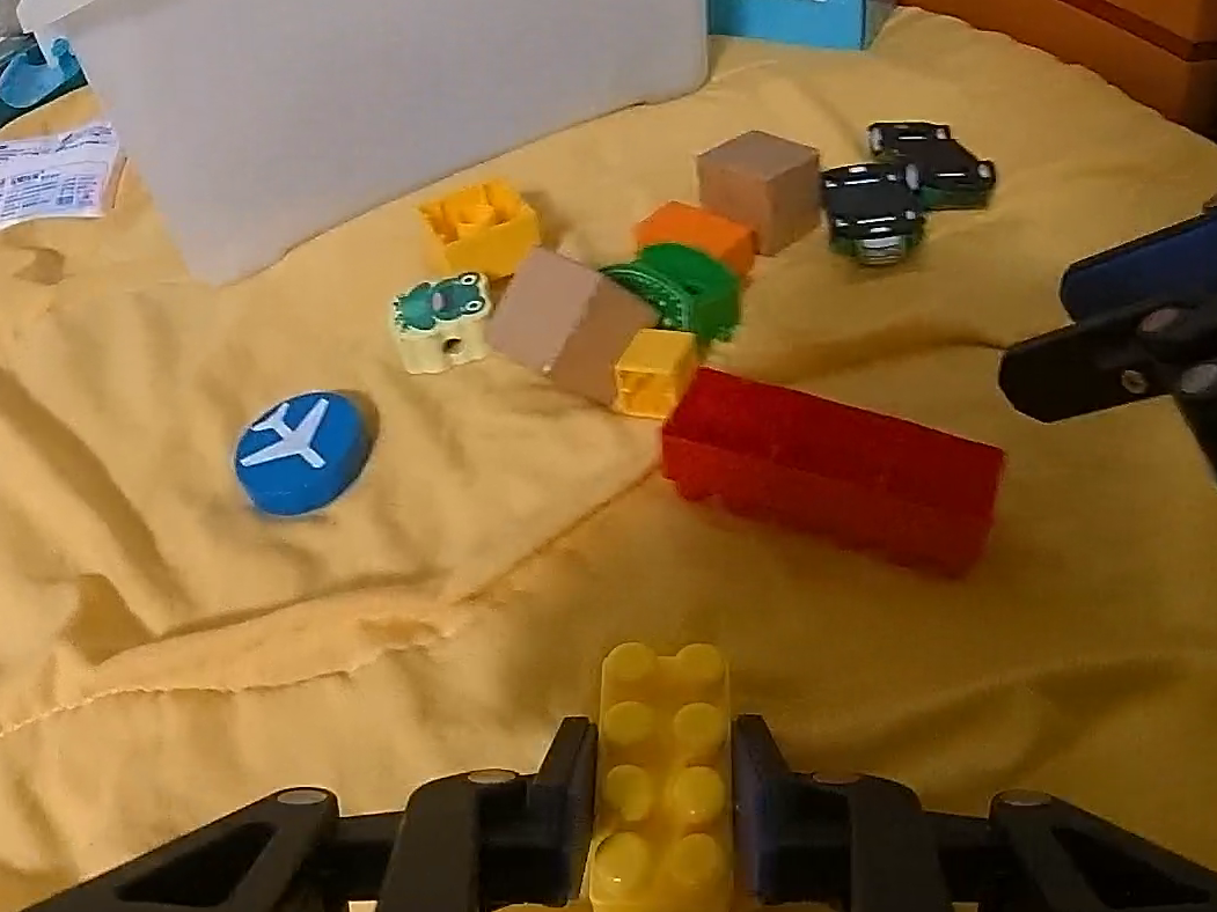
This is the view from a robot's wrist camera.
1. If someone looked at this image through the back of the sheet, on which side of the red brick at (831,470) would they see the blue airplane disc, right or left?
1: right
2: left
1
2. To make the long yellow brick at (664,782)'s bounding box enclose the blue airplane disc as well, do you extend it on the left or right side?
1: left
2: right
1
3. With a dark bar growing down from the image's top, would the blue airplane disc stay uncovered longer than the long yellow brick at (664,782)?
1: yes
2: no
2
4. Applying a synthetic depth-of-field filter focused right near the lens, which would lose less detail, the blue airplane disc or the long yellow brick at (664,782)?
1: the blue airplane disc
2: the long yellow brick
2
